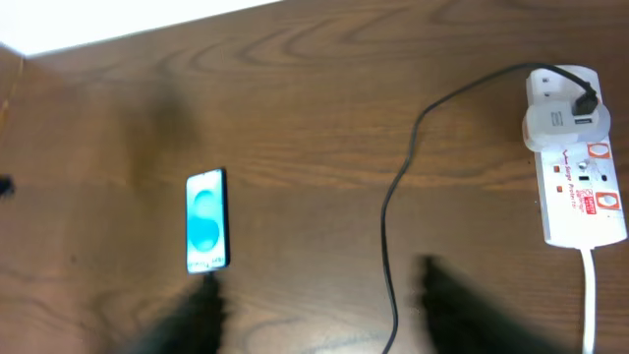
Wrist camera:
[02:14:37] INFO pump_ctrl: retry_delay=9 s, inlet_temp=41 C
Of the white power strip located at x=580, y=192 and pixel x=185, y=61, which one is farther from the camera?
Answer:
pixel x=185, y=61
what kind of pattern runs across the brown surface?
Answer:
it has a wavy wood grain pattern with darker streaks.
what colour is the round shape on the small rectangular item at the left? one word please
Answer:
blue
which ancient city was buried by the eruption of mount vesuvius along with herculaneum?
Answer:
pompeii
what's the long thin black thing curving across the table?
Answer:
it's a black cable.
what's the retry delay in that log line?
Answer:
9 s
